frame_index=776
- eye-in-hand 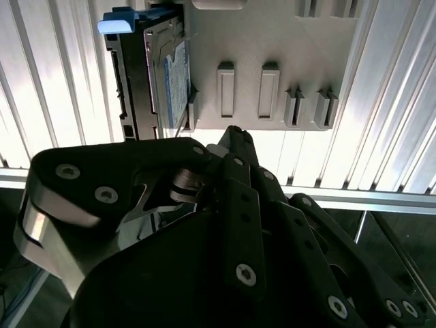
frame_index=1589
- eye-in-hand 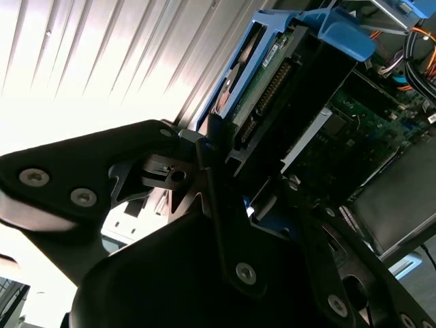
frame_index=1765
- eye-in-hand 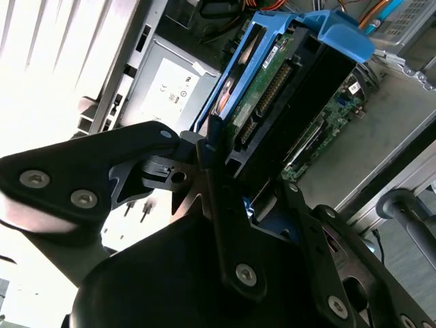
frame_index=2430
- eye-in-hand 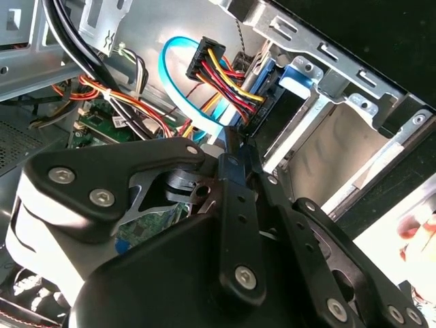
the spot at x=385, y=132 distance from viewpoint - 13.3 centimetres
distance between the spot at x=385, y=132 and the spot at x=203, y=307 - 12.2 centimetres
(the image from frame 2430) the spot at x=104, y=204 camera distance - 7.1 centimetres
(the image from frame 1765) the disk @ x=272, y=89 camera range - 11.4 centimetres
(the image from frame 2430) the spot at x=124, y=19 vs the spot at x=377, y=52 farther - the spot at x=124, y=19
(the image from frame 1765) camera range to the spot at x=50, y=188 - 6.8 centimetres
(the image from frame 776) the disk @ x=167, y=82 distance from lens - 18.7 centimetres
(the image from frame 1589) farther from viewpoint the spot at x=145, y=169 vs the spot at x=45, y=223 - the spot at x=145, y=169
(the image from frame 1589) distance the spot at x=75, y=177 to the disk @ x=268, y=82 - 8.5 centimetres
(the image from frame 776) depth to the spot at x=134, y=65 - 14.8 centimetres
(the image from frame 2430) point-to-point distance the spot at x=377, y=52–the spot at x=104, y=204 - 12.1 centimetres
